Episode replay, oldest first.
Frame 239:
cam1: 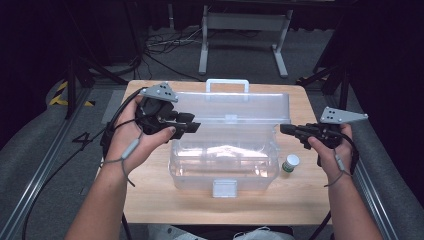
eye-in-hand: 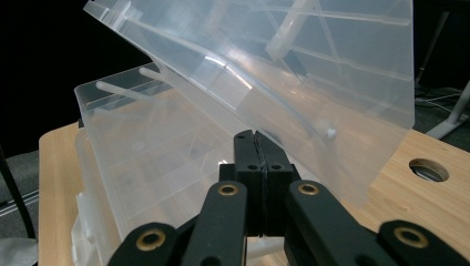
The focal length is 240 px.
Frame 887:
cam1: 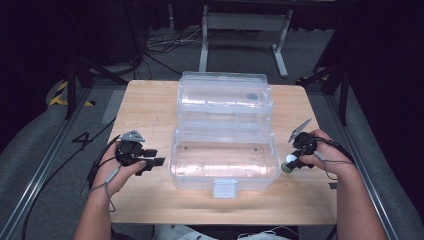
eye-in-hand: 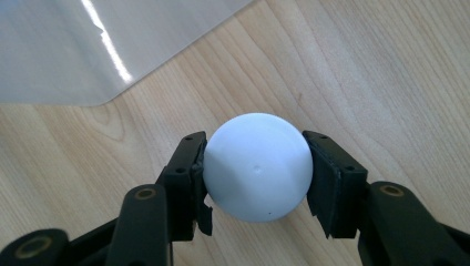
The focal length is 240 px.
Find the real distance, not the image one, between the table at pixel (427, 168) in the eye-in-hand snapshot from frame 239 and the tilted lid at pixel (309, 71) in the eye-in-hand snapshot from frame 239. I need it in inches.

15.5

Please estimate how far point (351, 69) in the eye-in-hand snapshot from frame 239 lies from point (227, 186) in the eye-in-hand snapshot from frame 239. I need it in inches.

3.4

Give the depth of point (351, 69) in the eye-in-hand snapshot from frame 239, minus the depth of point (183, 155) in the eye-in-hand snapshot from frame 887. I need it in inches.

1.3

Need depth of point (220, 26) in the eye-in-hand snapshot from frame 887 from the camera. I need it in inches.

5.4

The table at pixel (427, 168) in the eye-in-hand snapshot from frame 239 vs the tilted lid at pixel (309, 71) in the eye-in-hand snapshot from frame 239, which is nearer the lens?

tilted lid

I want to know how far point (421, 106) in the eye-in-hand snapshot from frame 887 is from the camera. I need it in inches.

5.3

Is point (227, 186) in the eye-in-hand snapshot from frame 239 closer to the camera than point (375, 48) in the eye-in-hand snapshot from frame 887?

yes

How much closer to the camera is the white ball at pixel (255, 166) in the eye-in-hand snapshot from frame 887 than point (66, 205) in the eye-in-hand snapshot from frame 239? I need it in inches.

11.1

